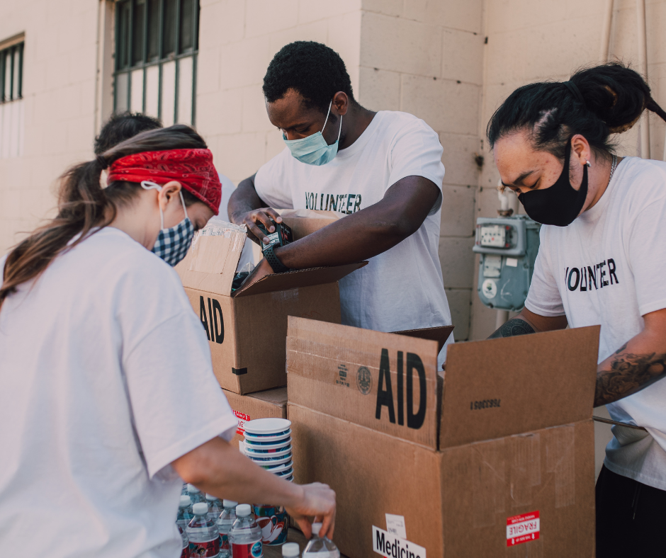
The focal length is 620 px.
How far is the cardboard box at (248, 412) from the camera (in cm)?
173.0
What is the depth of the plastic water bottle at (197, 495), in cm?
150.7
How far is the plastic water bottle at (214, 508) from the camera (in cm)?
148.3
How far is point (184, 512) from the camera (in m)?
1.435
